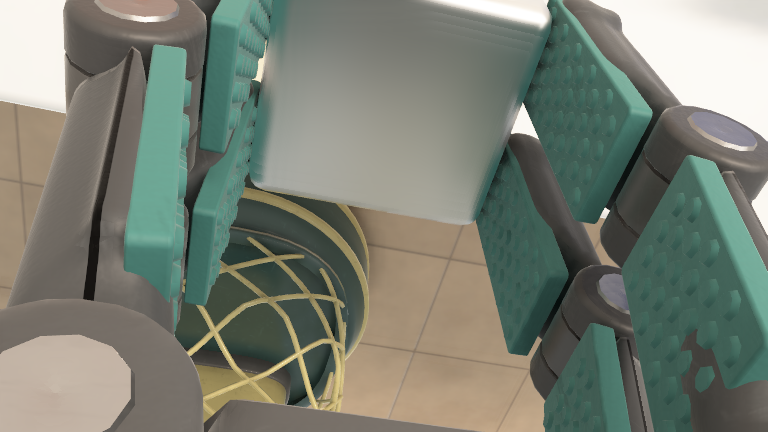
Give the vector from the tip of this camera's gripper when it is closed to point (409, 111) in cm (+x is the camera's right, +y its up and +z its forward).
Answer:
(0.3, 0.3, 0.4)

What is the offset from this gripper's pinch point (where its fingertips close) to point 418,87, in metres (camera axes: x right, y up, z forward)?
(0.005, 0.007, 0.002)

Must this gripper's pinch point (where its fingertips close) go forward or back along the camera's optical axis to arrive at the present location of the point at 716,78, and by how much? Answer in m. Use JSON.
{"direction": "forward", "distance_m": 0.160}

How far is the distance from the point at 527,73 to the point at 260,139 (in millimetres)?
52

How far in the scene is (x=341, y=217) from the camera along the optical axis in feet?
4.535

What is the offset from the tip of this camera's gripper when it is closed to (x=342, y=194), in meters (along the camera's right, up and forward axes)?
(-0.010, -0.012, 0.015)

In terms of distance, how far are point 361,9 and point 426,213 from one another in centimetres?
4.6

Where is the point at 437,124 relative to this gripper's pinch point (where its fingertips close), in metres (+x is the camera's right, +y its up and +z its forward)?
(0.009, 0.001, 0.006)

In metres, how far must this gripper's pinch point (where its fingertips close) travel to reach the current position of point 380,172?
0.015

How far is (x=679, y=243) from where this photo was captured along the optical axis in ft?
0.269

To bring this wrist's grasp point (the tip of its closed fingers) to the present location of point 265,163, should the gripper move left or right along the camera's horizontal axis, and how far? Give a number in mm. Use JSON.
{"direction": "left", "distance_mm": 25}

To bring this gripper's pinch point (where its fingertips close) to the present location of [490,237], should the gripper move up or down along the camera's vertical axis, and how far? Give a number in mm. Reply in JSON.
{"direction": "down", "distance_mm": 21}

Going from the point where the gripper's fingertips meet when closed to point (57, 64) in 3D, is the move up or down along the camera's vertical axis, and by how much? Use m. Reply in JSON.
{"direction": "up", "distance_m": 0.044}

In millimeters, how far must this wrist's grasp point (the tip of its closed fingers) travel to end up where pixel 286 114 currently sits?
21

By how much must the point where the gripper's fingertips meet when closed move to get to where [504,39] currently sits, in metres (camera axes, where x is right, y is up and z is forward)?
(0.020, 0.015, -0.004)

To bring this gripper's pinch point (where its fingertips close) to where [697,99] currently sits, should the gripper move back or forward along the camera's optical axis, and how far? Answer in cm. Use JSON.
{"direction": "forward", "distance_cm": 16.6}

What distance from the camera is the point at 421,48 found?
0.411 feet

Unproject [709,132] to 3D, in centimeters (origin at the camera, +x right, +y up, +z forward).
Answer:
(4.2, 1.1, 9.0)

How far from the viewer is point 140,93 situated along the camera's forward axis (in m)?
0.068

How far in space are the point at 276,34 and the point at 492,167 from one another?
5.0 cm
